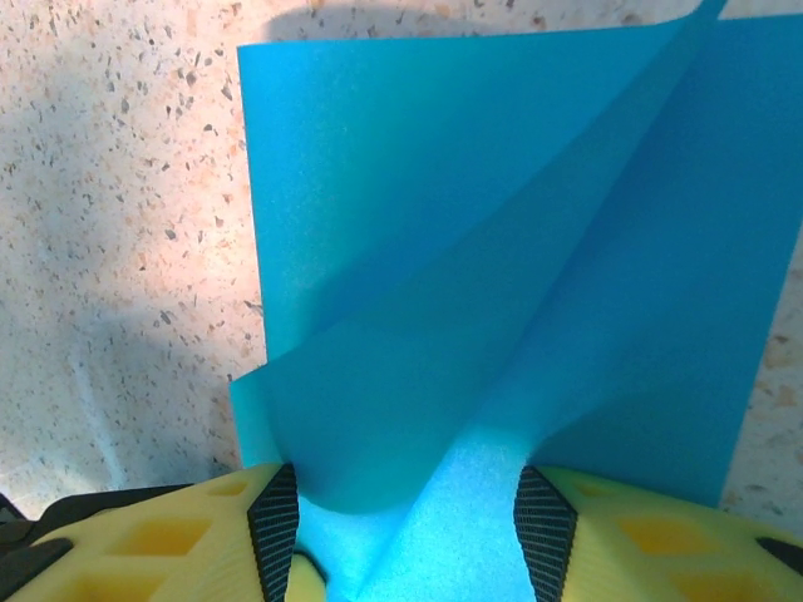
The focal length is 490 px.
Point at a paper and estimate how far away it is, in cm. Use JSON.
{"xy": [525, 237], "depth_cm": 7.6}
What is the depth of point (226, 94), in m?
0.108
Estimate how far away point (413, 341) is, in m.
0.089
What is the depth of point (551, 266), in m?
0.075
